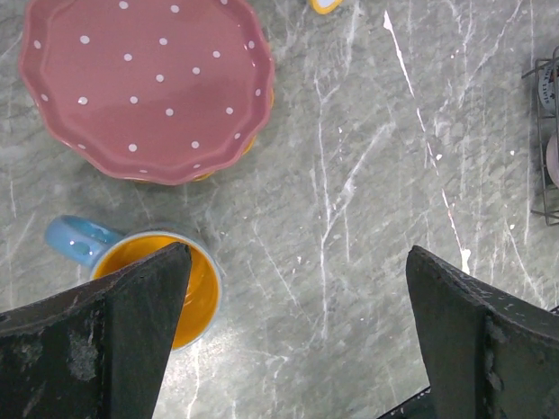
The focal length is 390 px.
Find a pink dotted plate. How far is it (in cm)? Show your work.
Pixel: (147, 63)
Edge pixels: (26, 86), (271, 86)
Span in the image = 271 - 26 = 245 px
Actual span ~ 19.1 cm
Distance = focal length * actual span / span in the image = 390 * 19.1 / 245 = 30.4 cm
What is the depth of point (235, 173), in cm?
38.6
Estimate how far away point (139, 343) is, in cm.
10.6
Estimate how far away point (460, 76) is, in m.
0.467
